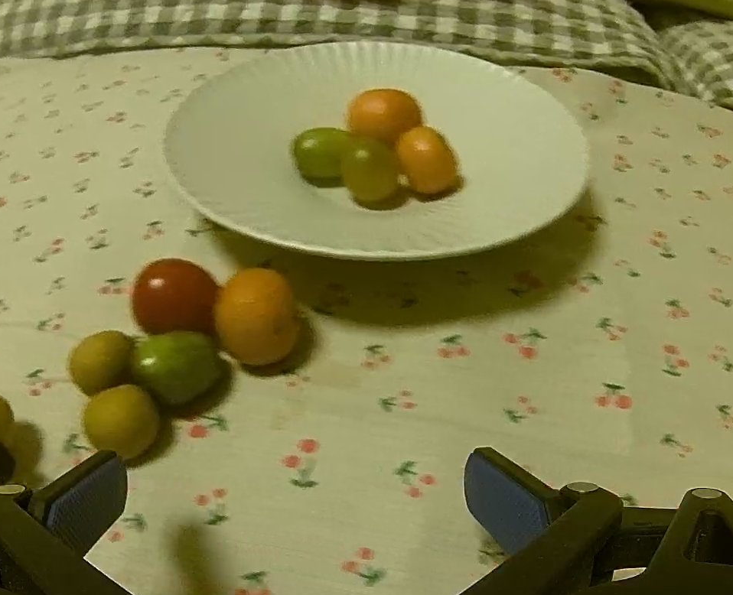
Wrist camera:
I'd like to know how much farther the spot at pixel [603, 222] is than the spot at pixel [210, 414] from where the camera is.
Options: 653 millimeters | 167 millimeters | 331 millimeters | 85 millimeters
85 millimeters
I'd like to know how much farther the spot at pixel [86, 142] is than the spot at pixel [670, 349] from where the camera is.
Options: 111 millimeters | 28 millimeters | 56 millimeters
111 millimeters
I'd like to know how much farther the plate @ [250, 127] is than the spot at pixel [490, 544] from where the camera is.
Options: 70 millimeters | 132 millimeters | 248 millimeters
132 millimeters
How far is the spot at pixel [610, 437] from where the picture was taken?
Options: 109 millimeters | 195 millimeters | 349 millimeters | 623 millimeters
195 millimeters
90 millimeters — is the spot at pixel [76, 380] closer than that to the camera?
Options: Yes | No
No
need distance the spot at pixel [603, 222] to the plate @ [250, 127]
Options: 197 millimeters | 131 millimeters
197 millimeters
